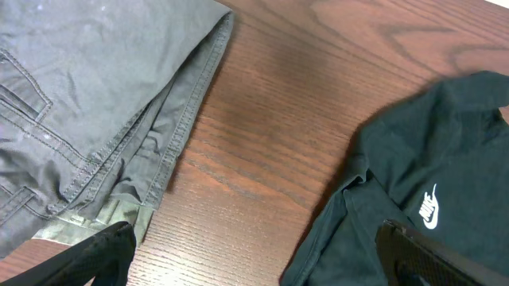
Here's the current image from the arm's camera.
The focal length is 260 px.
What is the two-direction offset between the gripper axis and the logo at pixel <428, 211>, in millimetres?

right by 193 mm, down by 123 mm

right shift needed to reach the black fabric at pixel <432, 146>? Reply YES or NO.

YES

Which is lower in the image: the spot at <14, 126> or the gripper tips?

the gripper tips

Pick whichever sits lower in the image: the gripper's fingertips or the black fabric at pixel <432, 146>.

the gripper's fingertips

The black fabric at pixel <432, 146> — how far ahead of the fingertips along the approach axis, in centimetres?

19.5 cm

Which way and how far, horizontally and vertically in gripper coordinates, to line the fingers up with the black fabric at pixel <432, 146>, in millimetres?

right by 203 mm, down by 61 mm

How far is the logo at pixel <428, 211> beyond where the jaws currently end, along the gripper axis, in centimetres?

15.4 cm

